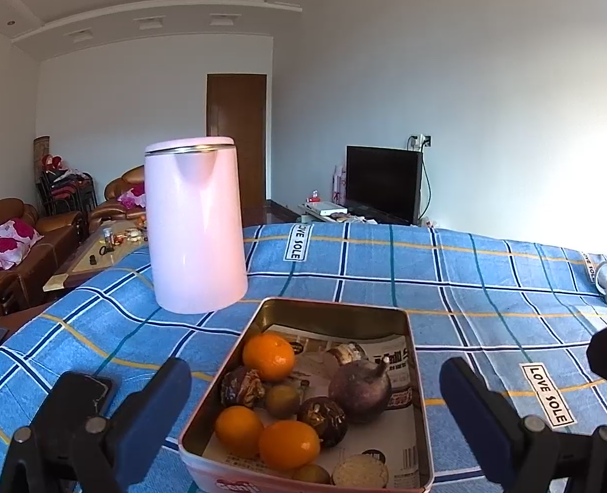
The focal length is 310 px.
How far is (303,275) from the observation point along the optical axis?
0.461 metres

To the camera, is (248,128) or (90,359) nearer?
(90,359)

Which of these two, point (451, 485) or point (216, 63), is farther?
point (216, 63)

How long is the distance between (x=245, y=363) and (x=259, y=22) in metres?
4.431

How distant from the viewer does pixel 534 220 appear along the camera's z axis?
113.7cm

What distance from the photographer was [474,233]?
1.480 metres

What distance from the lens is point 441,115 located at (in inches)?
61.45

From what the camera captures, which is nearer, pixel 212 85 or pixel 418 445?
pixel 418 445

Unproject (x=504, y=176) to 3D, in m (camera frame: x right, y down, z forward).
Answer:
(1.006, -0.380, 1.258)

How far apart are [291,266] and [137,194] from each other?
10.773ft

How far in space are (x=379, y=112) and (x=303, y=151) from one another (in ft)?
4.695

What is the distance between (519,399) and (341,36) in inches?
118.38

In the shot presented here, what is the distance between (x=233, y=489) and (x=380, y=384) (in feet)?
0.412

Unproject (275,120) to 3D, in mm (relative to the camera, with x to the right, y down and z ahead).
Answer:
(-417, -1837, 4136)

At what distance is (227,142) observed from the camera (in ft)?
1.140

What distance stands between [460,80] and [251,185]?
3.549 m

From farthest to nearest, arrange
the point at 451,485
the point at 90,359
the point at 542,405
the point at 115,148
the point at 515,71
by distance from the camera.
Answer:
the point at 115,148 > the point at 515,71 > the point at 90,359 > the point at 542,405 > the point at 451,485

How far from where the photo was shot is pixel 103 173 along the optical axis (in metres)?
3.415

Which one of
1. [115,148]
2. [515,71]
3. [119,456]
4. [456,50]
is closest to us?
[119,456]

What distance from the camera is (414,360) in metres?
0.218

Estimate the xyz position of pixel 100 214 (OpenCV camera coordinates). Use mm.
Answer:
(-2256, -402, 2823)

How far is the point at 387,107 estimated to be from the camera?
198.3 cm

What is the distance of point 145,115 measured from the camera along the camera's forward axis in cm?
347.7
